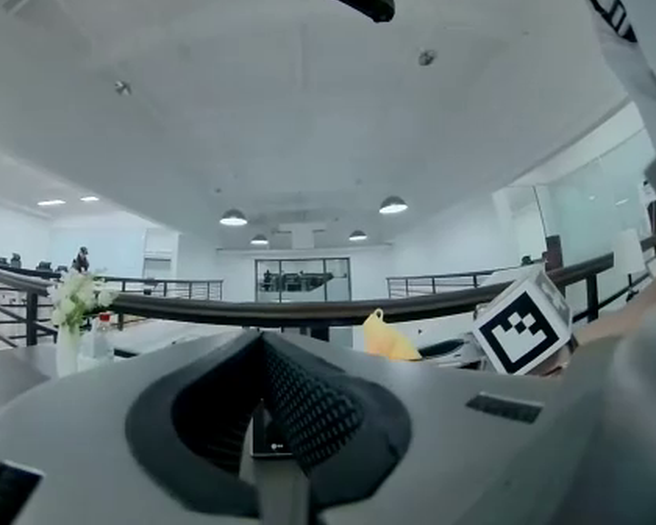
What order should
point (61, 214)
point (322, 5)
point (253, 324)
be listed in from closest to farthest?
1. point (253, 324)
2. point (322, 5)
3. point (61, 214)

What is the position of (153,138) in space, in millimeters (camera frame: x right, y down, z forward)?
(-2774, -1963, 2772)

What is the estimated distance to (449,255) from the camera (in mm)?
5052

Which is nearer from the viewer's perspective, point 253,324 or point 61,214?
point 253,324

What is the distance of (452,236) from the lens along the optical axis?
4.901 metres

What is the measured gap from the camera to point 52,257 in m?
3.604

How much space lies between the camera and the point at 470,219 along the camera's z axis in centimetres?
433.2

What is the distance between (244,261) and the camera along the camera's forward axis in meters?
6.585

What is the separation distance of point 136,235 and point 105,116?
11.124 feet

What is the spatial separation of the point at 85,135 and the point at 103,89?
69.6 centimetres

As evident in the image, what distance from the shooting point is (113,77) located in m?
1.516

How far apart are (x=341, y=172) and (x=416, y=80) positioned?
8.067 ft

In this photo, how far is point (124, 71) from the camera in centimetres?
151.1

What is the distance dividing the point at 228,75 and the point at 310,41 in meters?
1.085

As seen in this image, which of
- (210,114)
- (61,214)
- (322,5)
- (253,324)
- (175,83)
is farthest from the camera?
(61,214)

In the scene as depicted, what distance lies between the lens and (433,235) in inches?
218.29

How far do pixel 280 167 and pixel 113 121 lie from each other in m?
3.123

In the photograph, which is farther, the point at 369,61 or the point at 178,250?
the point at 178,250

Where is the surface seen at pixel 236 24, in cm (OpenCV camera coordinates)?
(-77.3, -235.6, 148.0)

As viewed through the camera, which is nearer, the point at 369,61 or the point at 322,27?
the point at 322,27

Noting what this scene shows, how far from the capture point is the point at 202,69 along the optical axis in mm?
1910

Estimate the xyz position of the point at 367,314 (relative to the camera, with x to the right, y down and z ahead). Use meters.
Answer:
(0.125, 0.163, 0.767)

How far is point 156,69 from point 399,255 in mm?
7111
